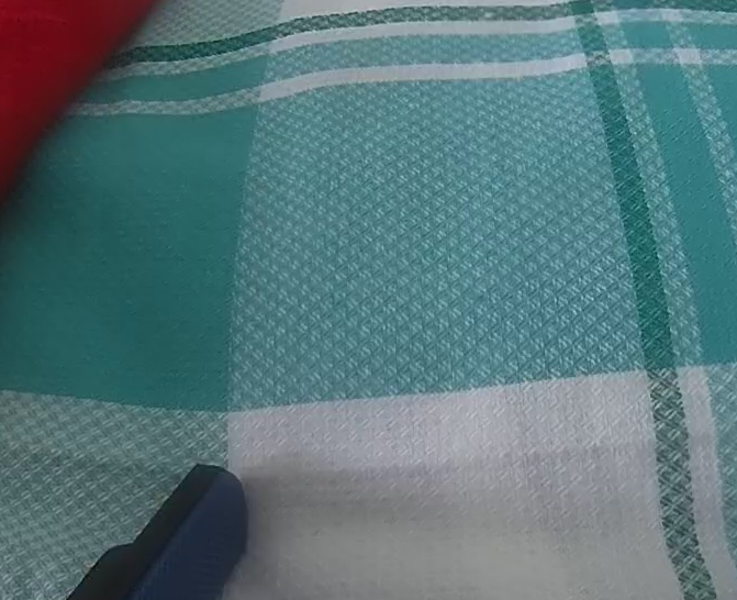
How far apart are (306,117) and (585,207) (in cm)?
6.4

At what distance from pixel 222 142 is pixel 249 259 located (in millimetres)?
34

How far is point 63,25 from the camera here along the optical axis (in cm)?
15.4

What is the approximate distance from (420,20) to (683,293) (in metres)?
0.096

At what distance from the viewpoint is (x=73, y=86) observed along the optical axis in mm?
156

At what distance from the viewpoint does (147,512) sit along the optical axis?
3.95 inches

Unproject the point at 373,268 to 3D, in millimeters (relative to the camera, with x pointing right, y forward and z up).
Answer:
(1, 121, 6)

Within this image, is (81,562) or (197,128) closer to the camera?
(81,562)

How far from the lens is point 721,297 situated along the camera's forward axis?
0.342 ft

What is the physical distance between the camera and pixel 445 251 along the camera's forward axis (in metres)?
0.120

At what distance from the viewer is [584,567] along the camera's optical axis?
0.284ft

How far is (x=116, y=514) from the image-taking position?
101mm

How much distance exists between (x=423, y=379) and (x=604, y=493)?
3.4 centimetres

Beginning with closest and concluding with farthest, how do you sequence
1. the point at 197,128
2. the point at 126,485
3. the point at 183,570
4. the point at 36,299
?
the point at 183,570 → the point at 126,485 → the point at 36,299 → the point at 197,128

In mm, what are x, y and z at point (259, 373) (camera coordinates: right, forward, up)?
(-19, 113, -12)

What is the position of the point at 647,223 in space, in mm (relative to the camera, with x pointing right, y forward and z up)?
(50, 115, 14)

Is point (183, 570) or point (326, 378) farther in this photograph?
point (326, 378)

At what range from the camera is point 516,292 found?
0.113 m

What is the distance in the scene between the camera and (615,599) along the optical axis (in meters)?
0.083

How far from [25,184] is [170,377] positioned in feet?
0.234

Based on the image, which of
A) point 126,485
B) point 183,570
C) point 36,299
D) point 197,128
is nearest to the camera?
point 183,570

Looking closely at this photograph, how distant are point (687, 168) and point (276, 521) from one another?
0.324 feet
